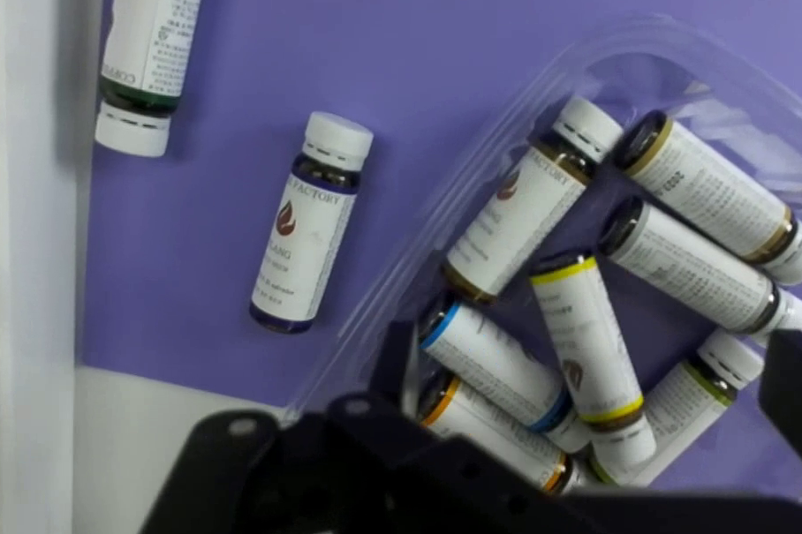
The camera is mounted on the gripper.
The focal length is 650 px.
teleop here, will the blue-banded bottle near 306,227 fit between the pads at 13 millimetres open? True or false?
False
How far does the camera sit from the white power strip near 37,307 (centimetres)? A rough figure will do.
It's 23 centimetres away.
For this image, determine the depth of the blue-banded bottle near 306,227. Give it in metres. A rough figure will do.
I'd estimate 0.22 metres.
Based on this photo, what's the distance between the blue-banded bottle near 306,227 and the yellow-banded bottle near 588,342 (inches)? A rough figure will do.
The distance is about 4 inches.
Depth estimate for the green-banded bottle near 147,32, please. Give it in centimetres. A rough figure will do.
20 centimetres, roughly.
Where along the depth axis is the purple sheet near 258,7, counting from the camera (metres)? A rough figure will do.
Around 0.22 metres.
